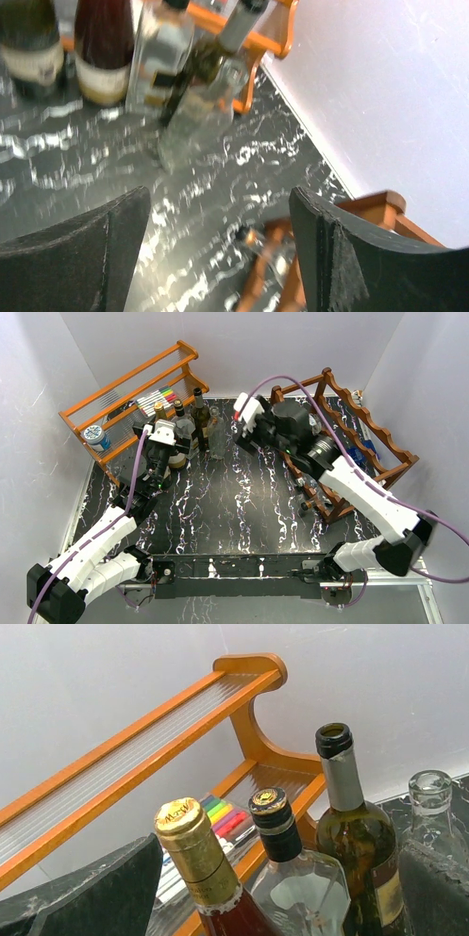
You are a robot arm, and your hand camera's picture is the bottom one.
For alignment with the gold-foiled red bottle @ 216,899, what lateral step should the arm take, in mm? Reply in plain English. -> The off-center distance of the gold-foiled red bottle @ 216,899 from the gripper centerline is 37 mm to the left.
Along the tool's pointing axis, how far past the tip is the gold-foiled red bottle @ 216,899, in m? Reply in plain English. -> Only counting the approach direction, the gold-foiled red bottle @ 216,899 is forward of the fingertip plane by 0.028 m.
